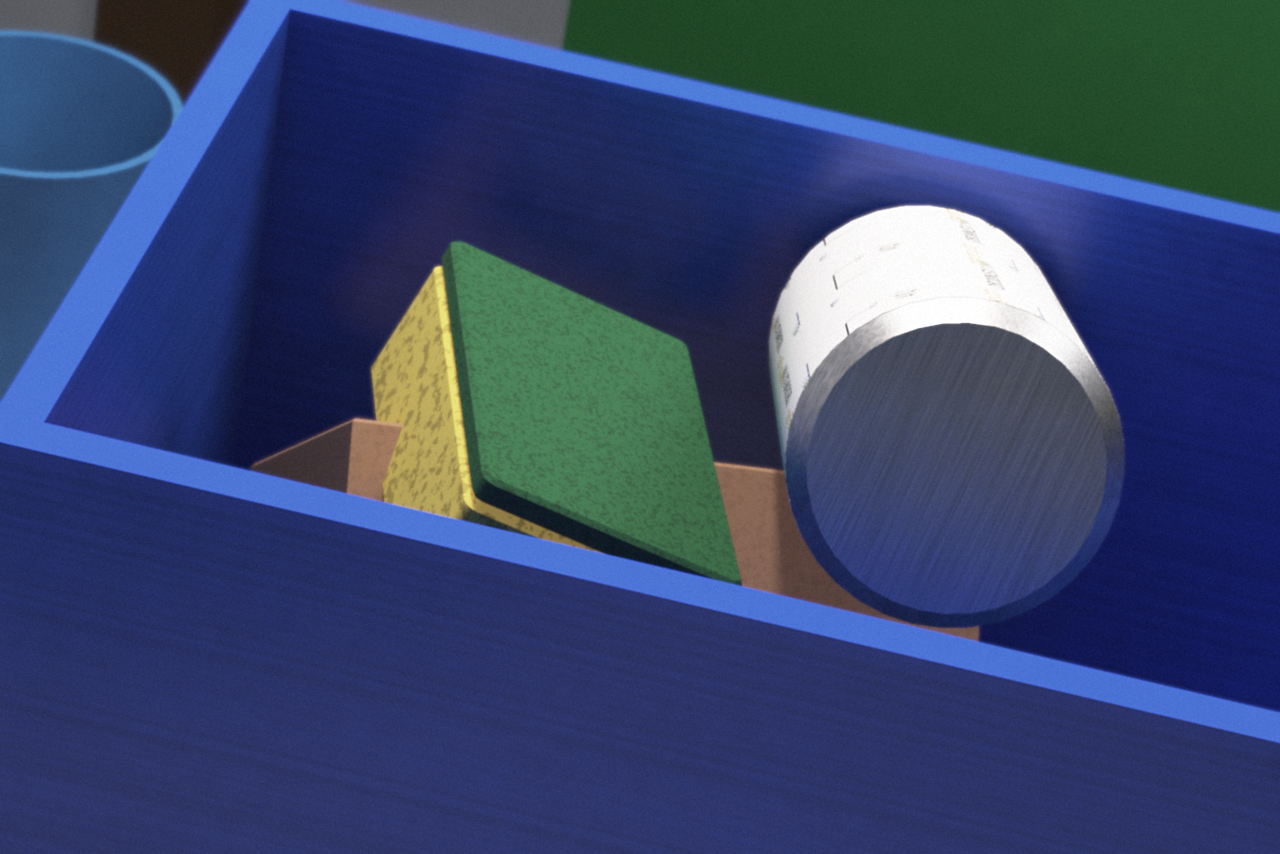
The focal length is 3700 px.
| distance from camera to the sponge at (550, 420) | 75.5 cm. |
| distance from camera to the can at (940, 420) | 71.3 cm. |
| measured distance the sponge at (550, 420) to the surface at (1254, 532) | 19.4 cm. |
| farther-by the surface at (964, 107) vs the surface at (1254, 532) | 50.7 cm. |
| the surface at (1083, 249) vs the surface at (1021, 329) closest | The surface at (1021, 329). |
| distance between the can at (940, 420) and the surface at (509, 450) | 8.7 cm. |
